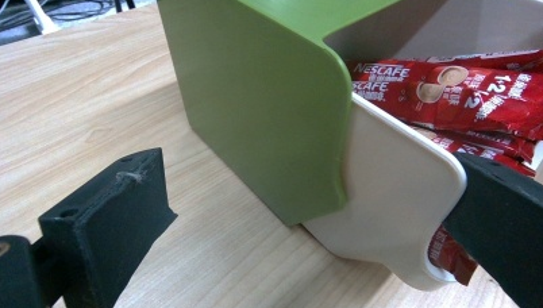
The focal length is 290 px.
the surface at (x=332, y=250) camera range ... 17.3 centimetres
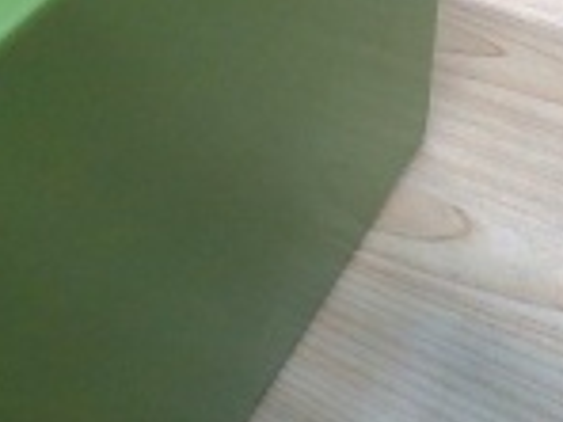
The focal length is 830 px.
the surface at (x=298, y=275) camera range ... 17.7 centimetres
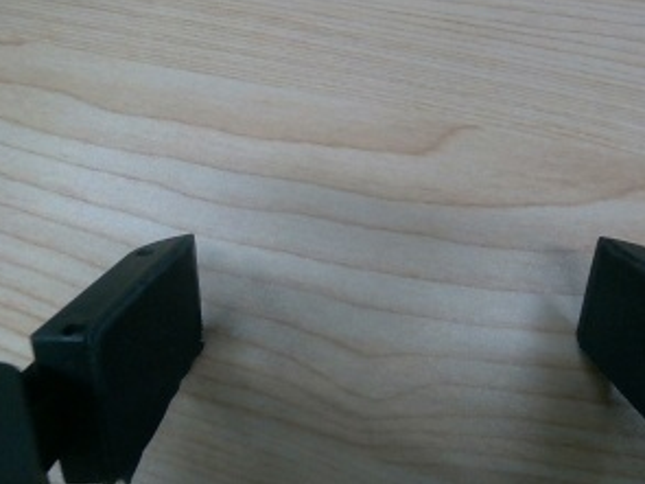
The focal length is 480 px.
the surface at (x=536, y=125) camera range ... 12.5 centimetres
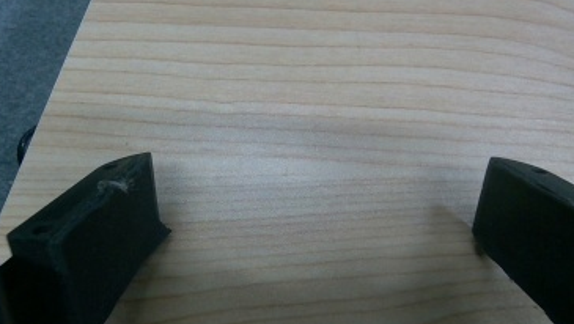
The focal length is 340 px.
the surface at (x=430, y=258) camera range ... 9.8 centimetres
